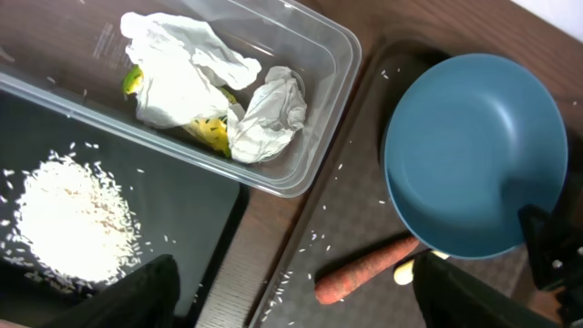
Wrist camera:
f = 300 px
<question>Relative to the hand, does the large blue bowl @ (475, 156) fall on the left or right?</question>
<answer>Right</answer>
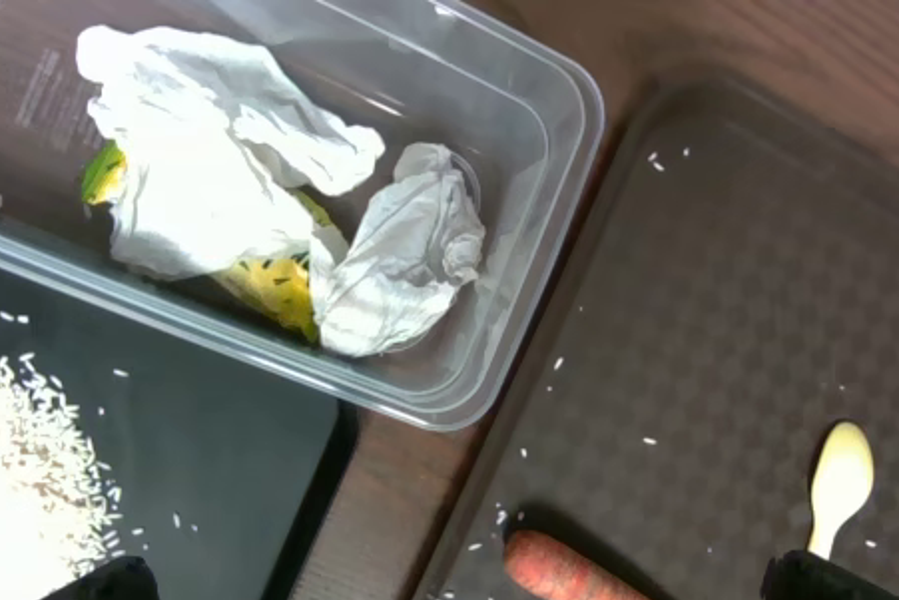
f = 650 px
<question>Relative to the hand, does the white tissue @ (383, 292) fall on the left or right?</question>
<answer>Left</answer>
